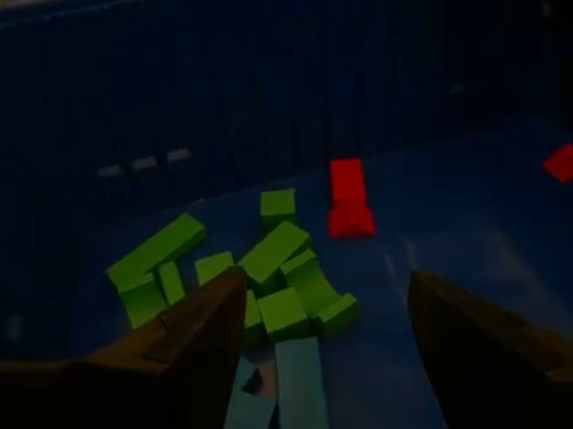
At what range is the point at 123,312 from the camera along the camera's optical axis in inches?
12.89

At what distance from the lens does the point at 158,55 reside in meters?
0.312

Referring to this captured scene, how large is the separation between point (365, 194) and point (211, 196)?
0.521 ft

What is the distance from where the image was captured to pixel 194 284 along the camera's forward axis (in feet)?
1.099

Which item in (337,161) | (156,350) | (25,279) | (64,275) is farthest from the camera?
(337,161)

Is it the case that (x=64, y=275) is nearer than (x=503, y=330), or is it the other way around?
(x=503, y=330)

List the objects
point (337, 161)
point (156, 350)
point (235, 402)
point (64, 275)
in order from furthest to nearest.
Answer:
1. point (337, 161)
2. point (64, 275)
3. point (235, 402)
4. point (156, 350)

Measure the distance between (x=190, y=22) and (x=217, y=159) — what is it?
127mm

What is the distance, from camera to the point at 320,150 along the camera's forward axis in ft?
1.343

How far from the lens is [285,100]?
0.361m

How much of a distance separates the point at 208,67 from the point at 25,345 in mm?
247

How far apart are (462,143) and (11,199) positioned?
0.425 metres

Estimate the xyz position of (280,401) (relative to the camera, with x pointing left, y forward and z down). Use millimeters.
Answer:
(3, 237, 113)

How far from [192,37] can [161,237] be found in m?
0.173

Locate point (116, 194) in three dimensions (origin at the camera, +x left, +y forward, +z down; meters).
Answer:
(0.167, 0.388, -0.019)

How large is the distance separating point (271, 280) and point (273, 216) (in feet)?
0.223

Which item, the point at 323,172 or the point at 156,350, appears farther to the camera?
the point at 323,172

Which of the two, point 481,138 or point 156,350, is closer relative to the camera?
point 156,350

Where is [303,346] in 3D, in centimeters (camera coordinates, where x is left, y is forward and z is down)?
(-1.1, 25.8, 8.6)

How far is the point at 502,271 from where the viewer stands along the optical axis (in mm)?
319

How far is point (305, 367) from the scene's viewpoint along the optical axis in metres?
0.248

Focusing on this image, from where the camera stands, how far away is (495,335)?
68mm

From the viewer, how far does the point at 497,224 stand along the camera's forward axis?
352 millimetres
